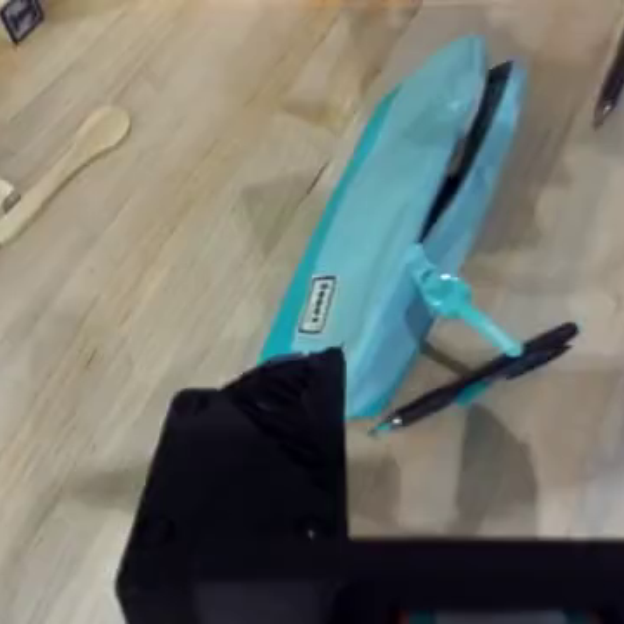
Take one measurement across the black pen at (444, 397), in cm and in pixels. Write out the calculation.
True size ≈ 14.1 cm
Edge pixels: (372, 434), (577, 332)
Apparent size = sqrt((577 - 372)^2 + (434 - 332)^2) = 229 px
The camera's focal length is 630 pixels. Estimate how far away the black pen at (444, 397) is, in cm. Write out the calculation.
Depth = focal length * true size / apparent size = 630 * 14.1 / 229 = 38.8 cm
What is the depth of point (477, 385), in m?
0.372
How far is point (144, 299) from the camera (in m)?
0.367
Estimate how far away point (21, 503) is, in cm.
32.7
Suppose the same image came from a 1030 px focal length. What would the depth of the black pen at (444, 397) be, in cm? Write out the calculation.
Depth = focal length * true size / apparent size = 1030 * 14.1 / 229 = 63.4 cm
